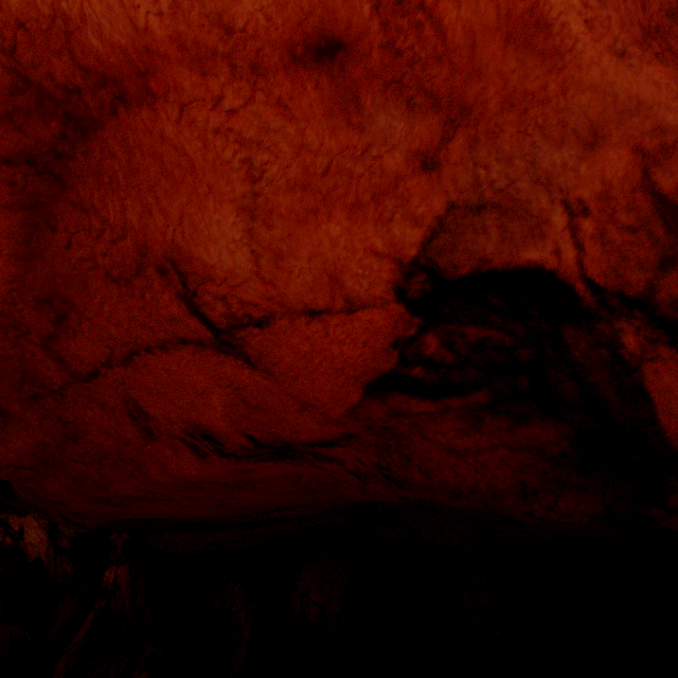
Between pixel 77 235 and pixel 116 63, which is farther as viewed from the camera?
pixel 77 235

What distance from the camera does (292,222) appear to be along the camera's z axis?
7.80 feet

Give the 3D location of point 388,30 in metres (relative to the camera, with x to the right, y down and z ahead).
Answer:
(0.28, -1.77, 1.94)

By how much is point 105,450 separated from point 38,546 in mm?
19964

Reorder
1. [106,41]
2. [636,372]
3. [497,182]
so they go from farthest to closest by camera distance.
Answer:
[636,372]
[497,182]
[106,41]

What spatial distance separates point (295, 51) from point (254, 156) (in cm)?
60

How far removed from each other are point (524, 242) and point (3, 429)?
5.35 m

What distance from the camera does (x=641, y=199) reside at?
2502mm

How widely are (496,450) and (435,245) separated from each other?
2177 millimetres

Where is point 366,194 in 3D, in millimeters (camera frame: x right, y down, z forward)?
(186, -993, 2328)

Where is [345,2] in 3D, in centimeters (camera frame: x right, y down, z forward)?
(4, -185, 186)

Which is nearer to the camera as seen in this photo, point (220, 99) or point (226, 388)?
point (220, 99)

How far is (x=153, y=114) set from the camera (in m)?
2.08

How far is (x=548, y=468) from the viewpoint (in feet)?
11.0

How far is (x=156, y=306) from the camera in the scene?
2730 mm

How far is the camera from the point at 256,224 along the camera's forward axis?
2365mm

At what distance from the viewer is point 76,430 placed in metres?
3.56

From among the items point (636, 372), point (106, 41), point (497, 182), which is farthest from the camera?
point (636, 372)

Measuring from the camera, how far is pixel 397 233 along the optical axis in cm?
247

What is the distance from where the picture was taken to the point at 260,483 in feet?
14.0

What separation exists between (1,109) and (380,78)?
224 centimetres

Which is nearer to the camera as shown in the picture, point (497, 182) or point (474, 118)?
point (474, 118)

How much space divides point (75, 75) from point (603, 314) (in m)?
4.04
